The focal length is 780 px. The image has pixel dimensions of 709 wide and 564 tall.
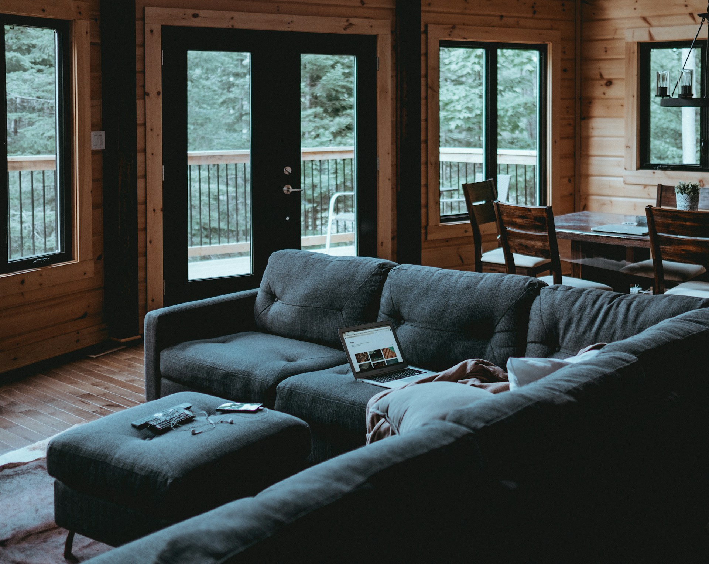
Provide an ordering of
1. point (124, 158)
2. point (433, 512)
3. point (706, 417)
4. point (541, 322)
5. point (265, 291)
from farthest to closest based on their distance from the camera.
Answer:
point (124, 158), point (265, 291), point (541, 322), point (706, 417), point (433, 512)

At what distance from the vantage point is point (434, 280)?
3.41 meters

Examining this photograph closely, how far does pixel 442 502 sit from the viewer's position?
1.46 metres

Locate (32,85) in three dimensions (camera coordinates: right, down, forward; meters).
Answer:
(-1.97, -1.20, 4.79)

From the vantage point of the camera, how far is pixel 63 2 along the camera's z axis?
477 centimetres

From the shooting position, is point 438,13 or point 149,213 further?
point 438,13

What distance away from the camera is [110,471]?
7.94ft

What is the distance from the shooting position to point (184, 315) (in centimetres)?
375

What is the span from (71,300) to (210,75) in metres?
1.83

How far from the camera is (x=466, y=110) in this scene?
686cm

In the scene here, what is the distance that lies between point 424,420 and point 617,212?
582 centimetres

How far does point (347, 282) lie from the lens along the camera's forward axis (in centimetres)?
369

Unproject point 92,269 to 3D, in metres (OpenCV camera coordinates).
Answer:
(-1.73, -0.08, 5.16)

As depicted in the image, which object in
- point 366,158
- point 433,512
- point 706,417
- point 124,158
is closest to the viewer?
point 433,512

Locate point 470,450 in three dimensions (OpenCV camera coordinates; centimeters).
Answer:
(23, 33, 156)

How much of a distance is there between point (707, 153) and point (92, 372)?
5.23 metres

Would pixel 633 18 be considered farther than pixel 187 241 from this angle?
Yes

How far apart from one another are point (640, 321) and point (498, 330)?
577mm

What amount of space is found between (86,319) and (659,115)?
512 centimetres

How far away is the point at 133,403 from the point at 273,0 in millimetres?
3144

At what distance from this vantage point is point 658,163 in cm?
702

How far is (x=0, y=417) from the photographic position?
3965 millimetres

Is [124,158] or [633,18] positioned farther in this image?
[633,18]
